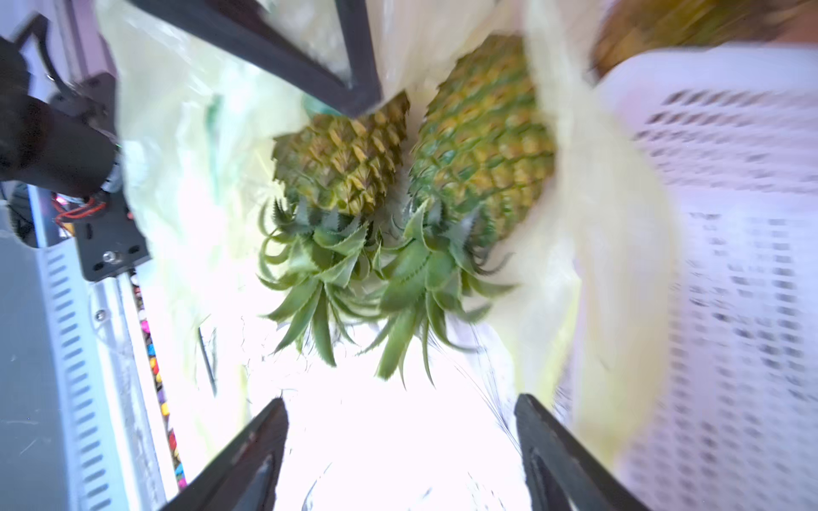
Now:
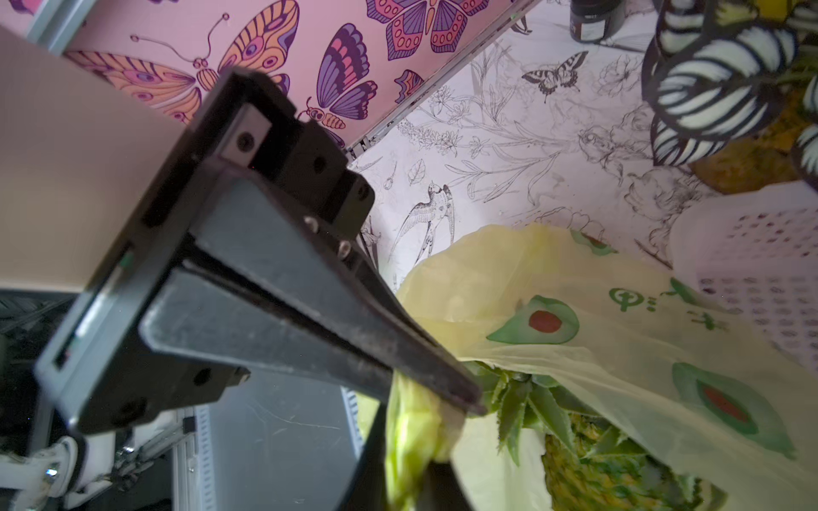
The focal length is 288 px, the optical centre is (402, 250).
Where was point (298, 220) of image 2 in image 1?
moved
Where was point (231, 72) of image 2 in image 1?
moved
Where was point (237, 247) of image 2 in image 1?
out of view
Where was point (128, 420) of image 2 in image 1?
moved
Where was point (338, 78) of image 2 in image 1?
out of view
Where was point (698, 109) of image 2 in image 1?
out of view
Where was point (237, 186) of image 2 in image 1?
moved
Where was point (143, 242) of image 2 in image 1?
moved
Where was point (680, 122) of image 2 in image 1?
out of view
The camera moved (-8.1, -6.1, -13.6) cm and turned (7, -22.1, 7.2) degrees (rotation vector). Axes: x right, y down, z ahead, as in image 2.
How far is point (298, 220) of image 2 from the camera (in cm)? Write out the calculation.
Same point in image 1: it moved, so can't triangulate
Depth by eye: about 7.7 cm
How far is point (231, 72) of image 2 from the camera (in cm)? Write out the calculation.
Same point in image 1: it moved, so can't triangulate
Depth by eye: about 8.9 cm
